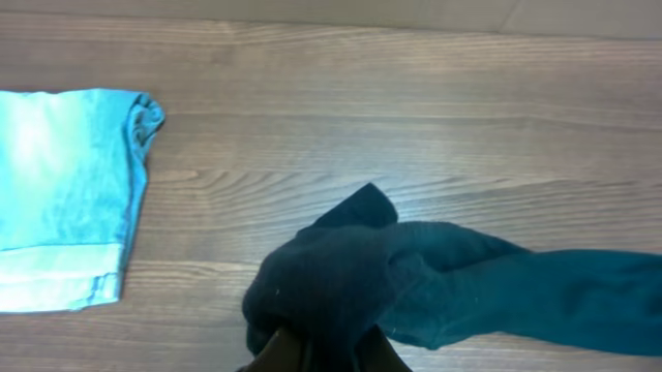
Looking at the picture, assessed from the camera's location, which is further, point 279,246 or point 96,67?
point 96,67

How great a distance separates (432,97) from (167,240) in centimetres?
43.1

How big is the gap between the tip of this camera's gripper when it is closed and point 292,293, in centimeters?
1.5

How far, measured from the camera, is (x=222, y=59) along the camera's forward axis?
1.687 feet

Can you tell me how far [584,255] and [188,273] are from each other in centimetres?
52.4

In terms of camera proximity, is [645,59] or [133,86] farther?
[645,59]

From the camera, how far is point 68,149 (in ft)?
1.43

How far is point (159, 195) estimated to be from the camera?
17.73 inches

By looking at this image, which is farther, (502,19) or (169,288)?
(502,19)

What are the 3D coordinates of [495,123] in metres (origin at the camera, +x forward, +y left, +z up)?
(0.511, -0.250, 0.097)

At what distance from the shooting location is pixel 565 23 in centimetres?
53.6

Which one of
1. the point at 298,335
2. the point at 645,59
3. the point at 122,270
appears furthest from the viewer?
the point at 645,59

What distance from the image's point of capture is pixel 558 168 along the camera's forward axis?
49.6 cm

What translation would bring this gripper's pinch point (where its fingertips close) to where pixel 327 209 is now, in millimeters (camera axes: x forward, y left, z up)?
(363, 5, 4)

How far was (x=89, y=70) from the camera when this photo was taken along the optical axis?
0.50 meters

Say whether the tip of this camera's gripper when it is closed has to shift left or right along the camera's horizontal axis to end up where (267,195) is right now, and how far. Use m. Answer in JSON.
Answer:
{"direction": "left", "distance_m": 0.087}

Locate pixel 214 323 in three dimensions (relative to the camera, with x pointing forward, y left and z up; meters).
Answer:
(0.411, 0.144, -0.168)

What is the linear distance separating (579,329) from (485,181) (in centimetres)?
21.6

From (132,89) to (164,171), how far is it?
14.2 centimetres

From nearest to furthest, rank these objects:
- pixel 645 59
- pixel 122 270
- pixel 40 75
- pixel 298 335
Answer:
1. pixel 298 335
2. pixel 122 270
3. pixel 40 75
4. pixel 645 59

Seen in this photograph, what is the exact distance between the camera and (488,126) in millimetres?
508

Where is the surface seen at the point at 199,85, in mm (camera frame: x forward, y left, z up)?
(500, 198, 152)

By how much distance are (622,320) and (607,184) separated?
194 mm

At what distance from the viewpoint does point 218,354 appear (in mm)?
402

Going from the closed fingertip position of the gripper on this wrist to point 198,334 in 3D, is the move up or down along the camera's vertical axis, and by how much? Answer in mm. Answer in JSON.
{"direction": "down", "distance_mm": 146}

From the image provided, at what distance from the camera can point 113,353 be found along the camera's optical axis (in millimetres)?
396

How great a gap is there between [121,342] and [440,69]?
58.0 cm
